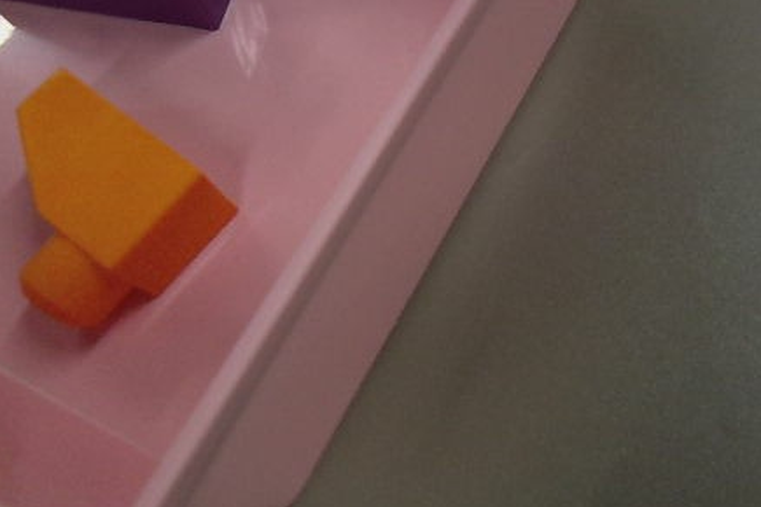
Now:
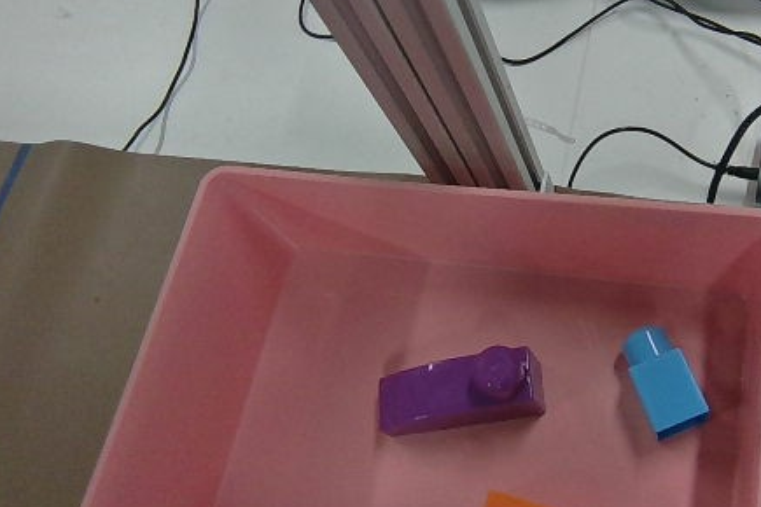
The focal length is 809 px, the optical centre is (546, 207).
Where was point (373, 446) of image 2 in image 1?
out of view
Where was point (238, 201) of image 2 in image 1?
out of view
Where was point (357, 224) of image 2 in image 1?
out of view
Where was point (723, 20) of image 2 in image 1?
out of view
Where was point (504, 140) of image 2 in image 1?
out of view
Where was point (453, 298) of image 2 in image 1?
out of view
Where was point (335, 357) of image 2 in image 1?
out of view
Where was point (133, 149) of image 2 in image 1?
out of view
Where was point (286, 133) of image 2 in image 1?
out of view
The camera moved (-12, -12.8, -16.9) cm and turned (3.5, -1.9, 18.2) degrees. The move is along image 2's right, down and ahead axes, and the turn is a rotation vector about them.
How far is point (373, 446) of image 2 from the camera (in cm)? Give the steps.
In image 1: out of view, so can't triangulate
Estimated depth ≈ 48.2 cm
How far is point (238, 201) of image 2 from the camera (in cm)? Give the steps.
In image 1: out of view, so can't triangulate
Estimated depth ≈ 48.3 cm
